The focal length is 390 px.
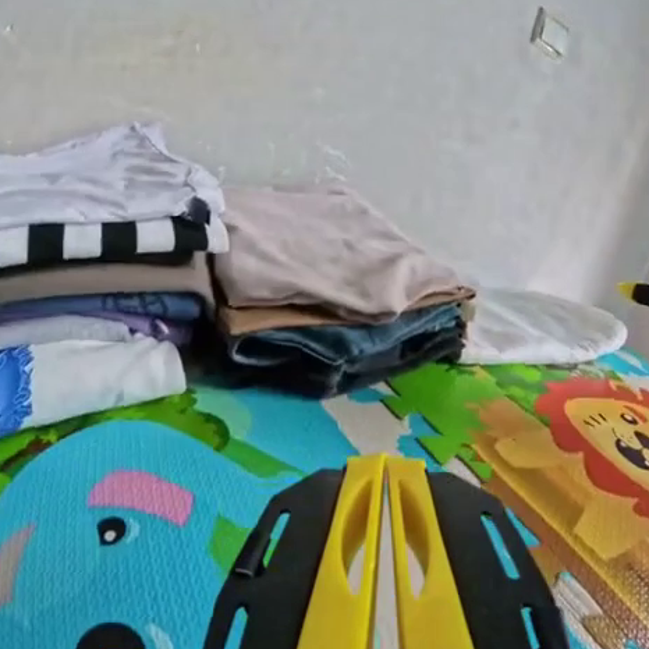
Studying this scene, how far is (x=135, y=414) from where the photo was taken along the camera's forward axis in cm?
38.4

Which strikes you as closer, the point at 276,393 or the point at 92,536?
the point at 92,536

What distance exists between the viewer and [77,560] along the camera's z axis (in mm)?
221

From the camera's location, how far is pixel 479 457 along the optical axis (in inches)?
14.51

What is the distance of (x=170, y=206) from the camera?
39.3 cm

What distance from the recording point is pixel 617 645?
0.16m

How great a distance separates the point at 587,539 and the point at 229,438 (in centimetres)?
35.6

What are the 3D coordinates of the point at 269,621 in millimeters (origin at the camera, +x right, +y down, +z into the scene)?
(-13, 54, 60)

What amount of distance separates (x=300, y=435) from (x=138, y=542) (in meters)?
0.18

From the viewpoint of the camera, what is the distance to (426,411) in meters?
0.44

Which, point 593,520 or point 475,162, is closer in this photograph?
point 593,520

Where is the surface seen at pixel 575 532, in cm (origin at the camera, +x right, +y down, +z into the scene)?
(22.8, 17.7, 26.9)

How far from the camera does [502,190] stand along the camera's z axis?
93.0 cm

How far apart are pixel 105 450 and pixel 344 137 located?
2.175ft

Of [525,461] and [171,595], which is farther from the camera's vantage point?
[525,461]

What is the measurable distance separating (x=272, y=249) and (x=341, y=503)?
0.41 m

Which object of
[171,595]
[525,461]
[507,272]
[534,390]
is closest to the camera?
[171,595]

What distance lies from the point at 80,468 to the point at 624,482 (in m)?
0.57

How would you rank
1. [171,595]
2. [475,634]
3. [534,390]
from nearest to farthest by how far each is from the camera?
[475,634] → [171,595] → [534,390]

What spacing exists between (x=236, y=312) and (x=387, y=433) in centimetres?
20.4

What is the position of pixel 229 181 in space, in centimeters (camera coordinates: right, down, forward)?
(-17.0, -25.6, 69.4)

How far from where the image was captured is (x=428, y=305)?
498mm

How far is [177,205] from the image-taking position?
39.6 cm
